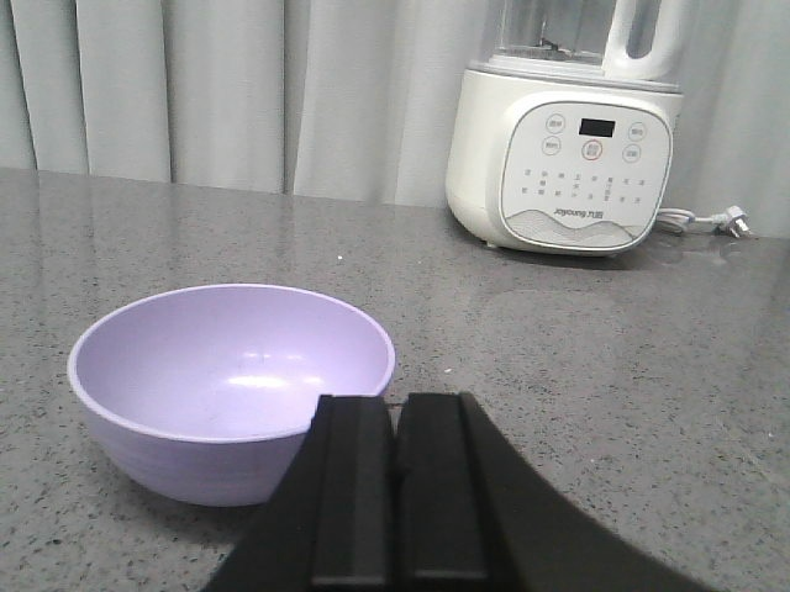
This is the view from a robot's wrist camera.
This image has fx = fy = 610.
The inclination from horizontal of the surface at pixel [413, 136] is 89 deg.
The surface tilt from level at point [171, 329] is 64 deg.
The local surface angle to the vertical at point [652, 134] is 0 deg.
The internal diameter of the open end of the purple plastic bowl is 5 in.
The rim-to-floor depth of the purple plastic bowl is 2 in.
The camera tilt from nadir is 67 deg.
